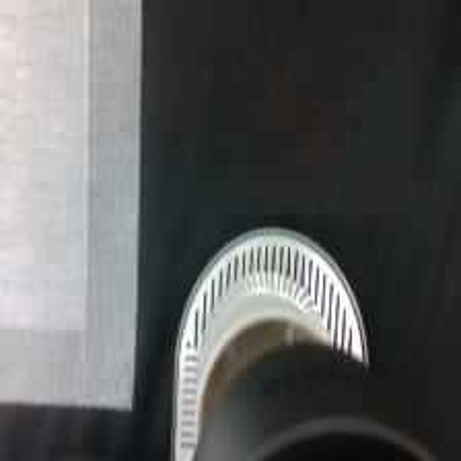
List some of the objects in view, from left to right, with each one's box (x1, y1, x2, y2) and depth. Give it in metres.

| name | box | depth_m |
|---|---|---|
| white cloth | [0, 0, 142, 407] | 0.404 |
| white slotted drain rack | [173, 228, 368, 461] | 0.389 |

